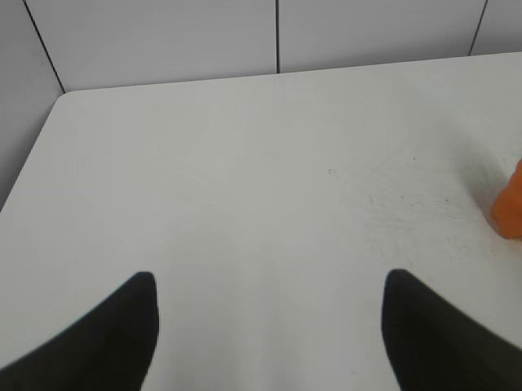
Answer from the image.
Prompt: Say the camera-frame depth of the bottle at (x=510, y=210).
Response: around 403 millimeters

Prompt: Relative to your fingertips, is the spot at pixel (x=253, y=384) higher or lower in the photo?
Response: lower

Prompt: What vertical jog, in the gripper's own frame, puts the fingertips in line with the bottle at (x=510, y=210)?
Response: down 93 millimeters

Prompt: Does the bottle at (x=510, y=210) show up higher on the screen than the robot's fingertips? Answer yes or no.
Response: yes

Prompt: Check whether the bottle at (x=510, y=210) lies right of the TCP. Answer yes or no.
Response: yes

